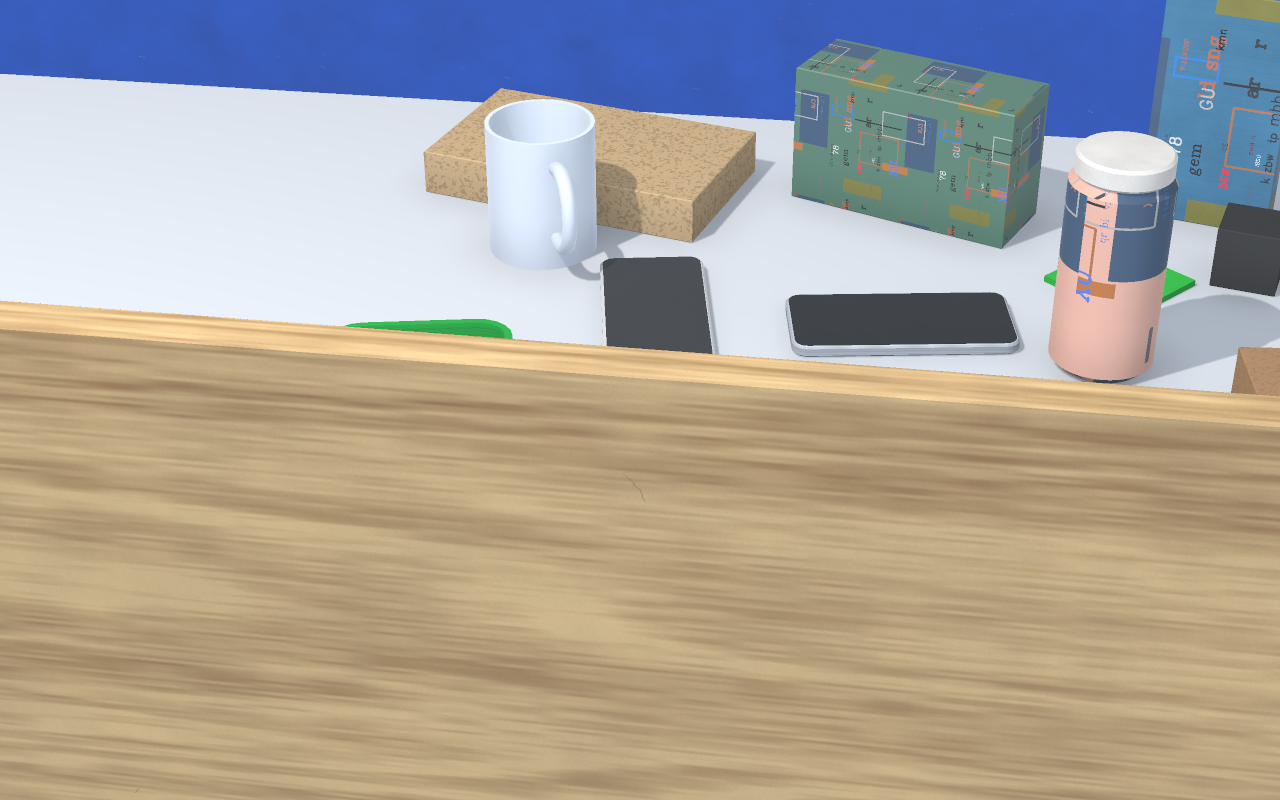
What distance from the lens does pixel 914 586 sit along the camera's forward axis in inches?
29.42

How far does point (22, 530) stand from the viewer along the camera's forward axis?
0.799 meters

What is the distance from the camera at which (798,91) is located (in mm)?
1492

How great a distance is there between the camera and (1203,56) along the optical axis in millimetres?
1434

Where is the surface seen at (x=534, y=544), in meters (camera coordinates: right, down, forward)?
(-0.039, 0.053, 0.764)

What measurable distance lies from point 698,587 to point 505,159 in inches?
27.29

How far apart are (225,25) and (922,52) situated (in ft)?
2.035

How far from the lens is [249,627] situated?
80.7cm

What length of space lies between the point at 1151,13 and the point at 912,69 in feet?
1.126

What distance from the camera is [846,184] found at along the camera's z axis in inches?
59.36

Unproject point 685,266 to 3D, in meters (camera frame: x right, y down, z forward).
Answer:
(0.031, -0.092, 1.428)

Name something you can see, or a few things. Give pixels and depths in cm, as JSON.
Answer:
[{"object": "jar", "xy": [1113, 256], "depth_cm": 125.7}, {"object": "phone", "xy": [900, 324], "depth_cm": 135.9}]

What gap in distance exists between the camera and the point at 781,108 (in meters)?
1.816

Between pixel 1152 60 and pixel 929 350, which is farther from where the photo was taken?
pixel 1152 60

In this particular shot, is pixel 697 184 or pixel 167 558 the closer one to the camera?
pixel 167 558

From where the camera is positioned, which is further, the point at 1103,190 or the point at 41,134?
the point at 41,134

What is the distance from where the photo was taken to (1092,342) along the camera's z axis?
1291 millimetres

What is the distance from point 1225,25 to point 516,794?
847mm
